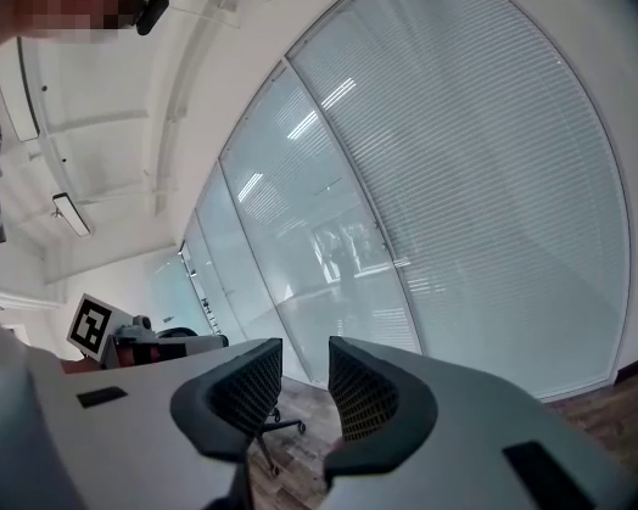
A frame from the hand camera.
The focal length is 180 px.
What's the depth to the spot at 196,261 (feet)?
9.3 ft.
How far away from the viewer does the spot at 154,314 sit (feet)?
9.5 ft.
how far away is the spot at 158,286 from the camera in this shot
(in feet)
10.3 ft.
Which lies at the greater depth: the spot at 325,229 or the spot at 168,191?
The spot at 168,191.
what's the real distance the spot at 196,261 to the spot at 325,229
(in feet)
9.3 ft.
Which has more distance from the camera: the spot at 247,233 or the spot at 208,292?
The spot at 208,292.
Please give distance of the spot at 158,286 from the spot at 154,314. (in feet)
2.0 ft.
